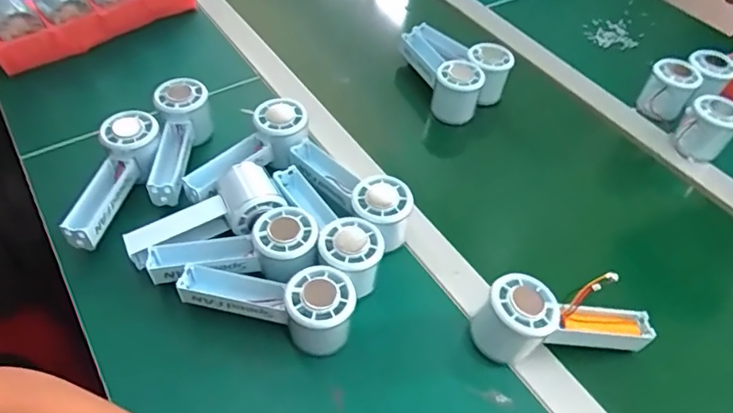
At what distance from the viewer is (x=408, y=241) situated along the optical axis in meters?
0.55

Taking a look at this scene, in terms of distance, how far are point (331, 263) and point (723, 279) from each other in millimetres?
989

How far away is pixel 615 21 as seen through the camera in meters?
0.88

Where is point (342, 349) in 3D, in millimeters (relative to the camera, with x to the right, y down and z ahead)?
(-21, 123, 463)

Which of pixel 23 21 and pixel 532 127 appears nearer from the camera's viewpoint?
pixel 23 21

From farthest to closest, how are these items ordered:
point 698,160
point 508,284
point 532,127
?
point 532,127
point 698,160
point 508,284

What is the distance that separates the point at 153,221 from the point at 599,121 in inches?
40.59

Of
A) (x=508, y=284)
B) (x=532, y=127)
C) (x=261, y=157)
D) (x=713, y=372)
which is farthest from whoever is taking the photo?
(x=532, y=127)

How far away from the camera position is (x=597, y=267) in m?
1.43

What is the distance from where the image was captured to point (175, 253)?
48.9 centimetres

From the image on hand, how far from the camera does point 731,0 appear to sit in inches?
37.31

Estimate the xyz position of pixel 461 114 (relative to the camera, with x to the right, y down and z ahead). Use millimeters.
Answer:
(118, -115, 679)

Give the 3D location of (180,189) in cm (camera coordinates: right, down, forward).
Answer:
(-19.1, -1.7, 55.0)

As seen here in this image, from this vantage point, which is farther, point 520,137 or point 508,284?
point 520,137

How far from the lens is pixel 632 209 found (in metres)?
1.31

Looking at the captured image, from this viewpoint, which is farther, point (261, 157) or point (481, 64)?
point (481, 64)

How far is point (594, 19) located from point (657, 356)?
2.476 feet

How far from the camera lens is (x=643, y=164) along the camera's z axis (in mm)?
1247

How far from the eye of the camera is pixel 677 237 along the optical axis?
115.5cm

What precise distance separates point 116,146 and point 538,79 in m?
0.92

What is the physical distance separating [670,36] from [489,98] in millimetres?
394

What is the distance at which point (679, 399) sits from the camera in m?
1.14

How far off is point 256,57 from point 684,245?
942mm
